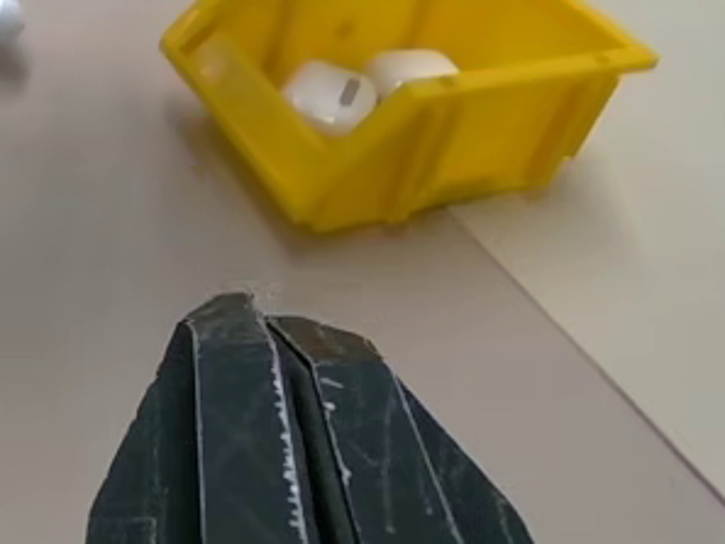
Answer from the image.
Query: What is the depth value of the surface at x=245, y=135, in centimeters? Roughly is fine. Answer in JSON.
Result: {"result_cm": 37}
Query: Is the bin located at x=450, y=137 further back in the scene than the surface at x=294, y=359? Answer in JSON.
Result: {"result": true}
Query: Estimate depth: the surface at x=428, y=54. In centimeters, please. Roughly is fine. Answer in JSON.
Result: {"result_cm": 46}
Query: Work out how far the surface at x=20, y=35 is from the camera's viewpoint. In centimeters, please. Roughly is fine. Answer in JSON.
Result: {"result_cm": 43}
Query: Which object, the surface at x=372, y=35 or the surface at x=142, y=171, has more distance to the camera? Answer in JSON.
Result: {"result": "surface at x=372, y=35"}
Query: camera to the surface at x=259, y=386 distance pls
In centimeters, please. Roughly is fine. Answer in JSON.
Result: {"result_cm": 7}
